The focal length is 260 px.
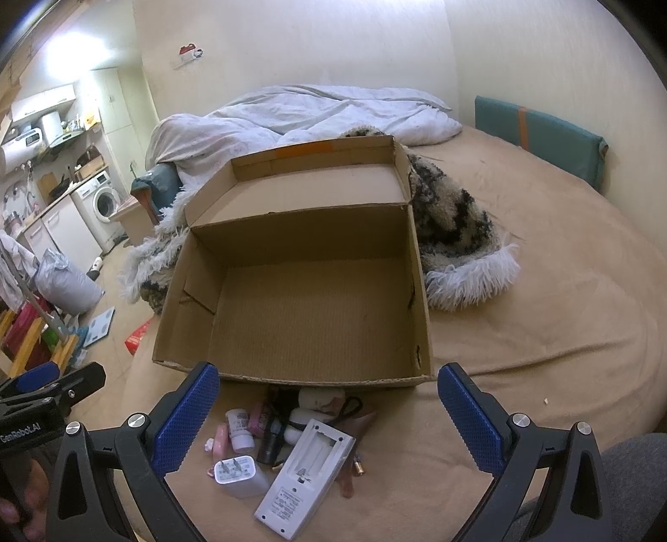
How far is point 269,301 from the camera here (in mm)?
354

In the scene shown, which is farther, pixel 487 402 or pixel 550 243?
pixel 550 243

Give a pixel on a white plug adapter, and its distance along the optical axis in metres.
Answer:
(241, 474), 0.168 metres

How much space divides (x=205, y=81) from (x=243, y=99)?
40.0cm

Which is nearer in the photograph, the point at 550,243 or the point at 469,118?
the point at 550,243

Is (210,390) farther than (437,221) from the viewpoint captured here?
No

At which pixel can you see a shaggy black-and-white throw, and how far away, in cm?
(455,233), 36.0 cm

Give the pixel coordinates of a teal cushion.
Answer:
[541,135]

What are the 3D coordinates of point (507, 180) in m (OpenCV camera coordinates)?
(0.540, -0.292, 0.650)

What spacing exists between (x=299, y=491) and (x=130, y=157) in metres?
3.686

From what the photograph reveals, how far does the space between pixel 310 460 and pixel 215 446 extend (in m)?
0.111

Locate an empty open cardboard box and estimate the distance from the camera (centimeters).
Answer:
(306,314), 33.5 centimeters

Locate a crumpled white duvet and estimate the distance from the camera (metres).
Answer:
(315, 117), 1.089 metres

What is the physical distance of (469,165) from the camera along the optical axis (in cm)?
76.6

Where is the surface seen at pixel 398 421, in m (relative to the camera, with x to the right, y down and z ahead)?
(0.067, 0.152, 0.229)

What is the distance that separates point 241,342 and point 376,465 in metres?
0.229

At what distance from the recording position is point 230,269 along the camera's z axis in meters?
0.394

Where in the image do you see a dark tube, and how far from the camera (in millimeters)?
(272, 438), 217 millimeters

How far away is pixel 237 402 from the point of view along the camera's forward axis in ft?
0.880

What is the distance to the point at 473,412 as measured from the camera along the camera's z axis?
6.9 cm

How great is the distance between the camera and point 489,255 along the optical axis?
1.005 feet

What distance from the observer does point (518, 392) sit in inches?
8.56

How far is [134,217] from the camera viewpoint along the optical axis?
0.782 metres
